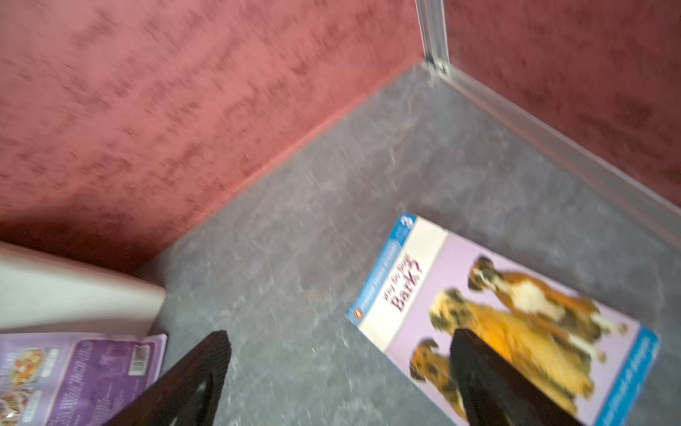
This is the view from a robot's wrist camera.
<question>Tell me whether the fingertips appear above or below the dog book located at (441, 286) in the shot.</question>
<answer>below</answer>
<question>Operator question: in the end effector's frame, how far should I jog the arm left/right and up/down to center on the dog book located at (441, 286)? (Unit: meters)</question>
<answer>0.116 meters right, 0.104 meters down</answer>
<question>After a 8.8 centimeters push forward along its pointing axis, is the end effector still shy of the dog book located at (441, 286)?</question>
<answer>yes</answer>
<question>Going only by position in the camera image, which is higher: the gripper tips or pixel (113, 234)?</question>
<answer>pixel (113, 234)</answer>
